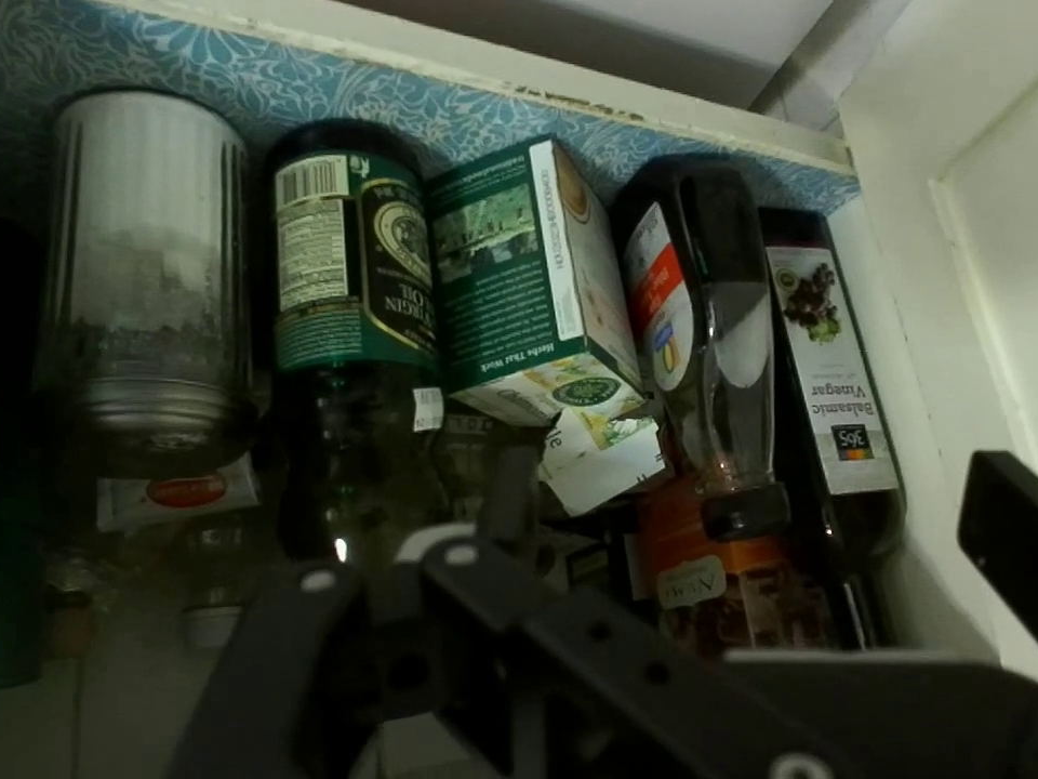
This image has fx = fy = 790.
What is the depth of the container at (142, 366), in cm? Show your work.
Actual span ≈ 14.6 cm
Opposite edges: (131, 91), (148, 477)
Apparent span = √((148 - 131)² + (477 - 91)²) = 386 px
Distance = focal length × actual span / apparent span = 790 × 14.6 / 386 = 29.9 cm
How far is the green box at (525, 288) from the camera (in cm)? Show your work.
Actual span ≈ 12.8 cm
Opposite edges: (501, 151), (550, 421)
Apparent span = √((550 - 501)² + (421 - 151)²) = 274 px
Distance = focal length × actual span / apparent span = 790 × 12.8 / 274 = 36.9 cm
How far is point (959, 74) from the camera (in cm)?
33.3
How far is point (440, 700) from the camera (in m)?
0.116
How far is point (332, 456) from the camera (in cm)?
29.1
